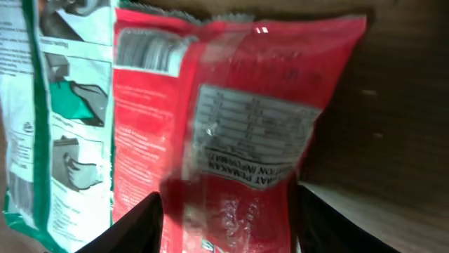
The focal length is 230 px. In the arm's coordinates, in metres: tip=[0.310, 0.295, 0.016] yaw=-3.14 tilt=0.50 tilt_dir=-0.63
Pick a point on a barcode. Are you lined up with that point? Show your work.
Barcode: pixel (151, 50)
Where the gripper would land: (222, 209)
Gap right in the image ≈ -0.029 m
Gap up in the image ≈ 0.065 m
Image right, in the arm's axes = (cos(yaw), sin(yaw)) = (cos(-3.14), sin(-3.14)) = (-1.000, -0.002)
Image up, in the arm's axes = (-sin(yaw), cos(yaw)) = (0.002, -1.000)
Move = gap right · image right + gap up · image up = -0.029 · (-1.000, -0.002) + 0.065 · (0.002, -1.000) = (0.029, -0.065) m
Goal = tip + move = (0.310, 0.295) + (0.029, -0.065) = (0.339, 0.230) m
Length of the move = √(0.029² + (-0.065)²) = 0.071 m
Lined up (within 0.02 m)? 0.071 ≥ 0.02, so no
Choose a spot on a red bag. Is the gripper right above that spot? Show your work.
Red bag: pixel (225, 84)
Where the gripper would land: (222, 209)
Gap right in the image ≈ 0.005 m
Gap up in the image ≈ 0.051 m
Image right, in the arm's axes = (cos(yaw), sin(yaw)) = (cos(-3.14), sin(-3.14)) = (-1.000, -0.002)
Image up, in the arm's axes = (-sin(yaw), cos(yaw)) = (0.002, -1.000)
Move = gap right · image right + gap up · image up = 0.005 · (-1.000, -0.002) + 0.051 · (0.002, -1.000) = (-0.005, -0.051) m
Goal = tip + move = (0.310, 0.295) + (-0.005, -0.051) = (0.305, 0.244) m
Length of the move = √((-0.005)² + (-0.051)²) = 0.051 m
Lined up (within 0.02 m)? 0.051 ≥ 0.02, so no
